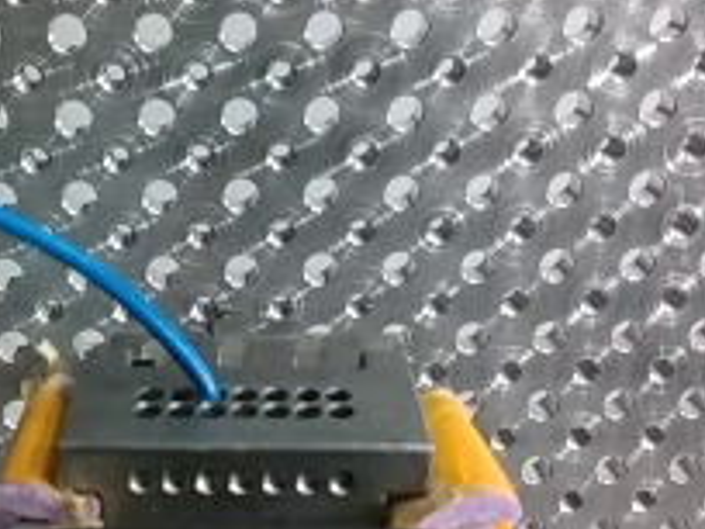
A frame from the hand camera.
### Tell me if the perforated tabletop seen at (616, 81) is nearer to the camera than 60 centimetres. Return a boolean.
True

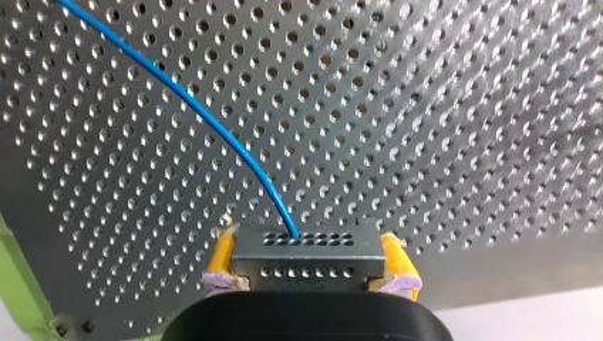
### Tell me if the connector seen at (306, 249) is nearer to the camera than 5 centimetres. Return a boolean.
False

